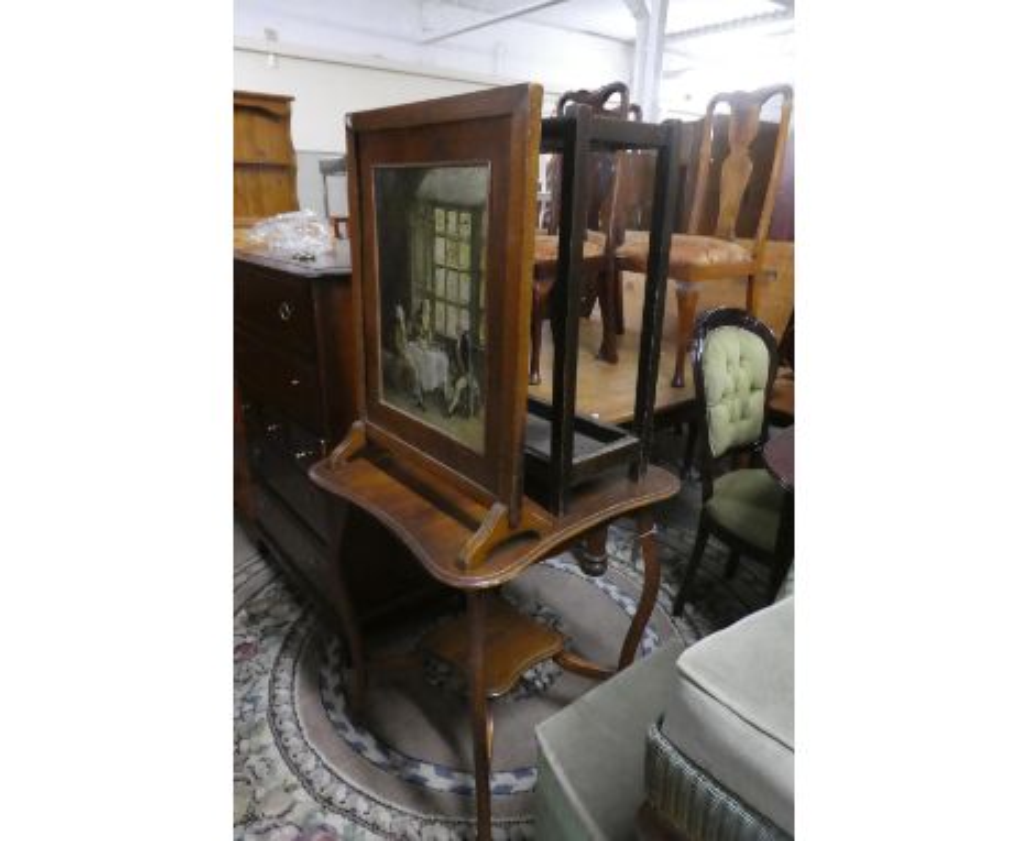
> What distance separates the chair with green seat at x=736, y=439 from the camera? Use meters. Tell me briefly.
2.28 m from the camera.
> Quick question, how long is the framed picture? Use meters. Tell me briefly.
I'd say 0.61 m.
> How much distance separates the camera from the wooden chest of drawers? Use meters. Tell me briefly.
It's 1.90 m away.
